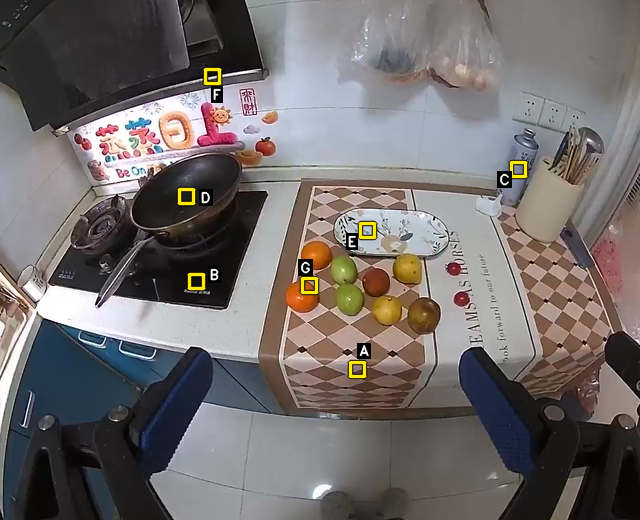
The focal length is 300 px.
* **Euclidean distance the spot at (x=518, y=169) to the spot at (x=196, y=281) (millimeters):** 898
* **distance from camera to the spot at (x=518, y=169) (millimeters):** 682
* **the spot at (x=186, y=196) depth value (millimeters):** 769
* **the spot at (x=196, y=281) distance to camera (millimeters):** 656
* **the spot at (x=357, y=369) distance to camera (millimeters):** 528
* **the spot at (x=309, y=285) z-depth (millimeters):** 590
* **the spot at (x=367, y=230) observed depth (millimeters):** 726
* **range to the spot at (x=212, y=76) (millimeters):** 582
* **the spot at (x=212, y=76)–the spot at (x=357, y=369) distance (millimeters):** 717
